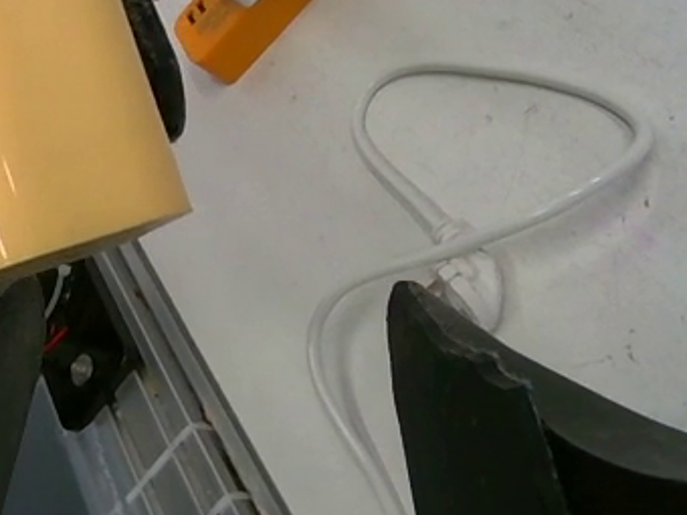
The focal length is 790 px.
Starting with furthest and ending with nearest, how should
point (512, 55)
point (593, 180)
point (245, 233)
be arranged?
point (245, 233)
point (512, 55)
point (593, 180)

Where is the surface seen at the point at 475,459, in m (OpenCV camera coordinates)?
(0.016, 0.024, 0.099)

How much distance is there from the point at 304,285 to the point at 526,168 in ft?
0.404

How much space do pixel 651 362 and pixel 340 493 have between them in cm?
14.2

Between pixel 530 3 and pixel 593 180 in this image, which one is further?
pixel 530 3

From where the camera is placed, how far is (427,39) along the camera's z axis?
15.62 inches

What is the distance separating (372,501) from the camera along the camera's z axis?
0.344 meters

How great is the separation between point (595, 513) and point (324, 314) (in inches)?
12.55

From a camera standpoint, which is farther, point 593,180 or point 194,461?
point 194,461

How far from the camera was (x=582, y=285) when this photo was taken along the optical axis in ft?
1.039

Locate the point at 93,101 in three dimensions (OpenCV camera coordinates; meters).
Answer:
(-0.028, -0.017, 0.086)

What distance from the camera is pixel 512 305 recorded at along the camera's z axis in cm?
33.2

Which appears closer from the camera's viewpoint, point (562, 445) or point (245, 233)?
point (562, 445)

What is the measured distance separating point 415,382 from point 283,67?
35.2 centimetres

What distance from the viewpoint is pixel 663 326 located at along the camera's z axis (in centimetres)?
29.6

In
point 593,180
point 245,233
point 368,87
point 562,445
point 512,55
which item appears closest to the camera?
point 562,445

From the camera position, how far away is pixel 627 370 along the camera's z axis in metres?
0.299

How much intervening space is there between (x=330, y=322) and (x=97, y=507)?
0.185 meters

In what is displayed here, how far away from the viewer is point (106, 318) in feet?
1.573

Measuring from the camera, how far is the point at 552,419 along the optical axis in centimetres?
8.8

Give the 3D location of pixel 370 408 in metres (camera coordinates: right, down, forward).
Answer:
(0.011, 0.067, 0.358)

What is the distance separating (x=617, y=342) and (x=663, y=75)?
10.6 cm

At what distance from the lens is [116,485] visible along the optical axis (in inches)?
17.46
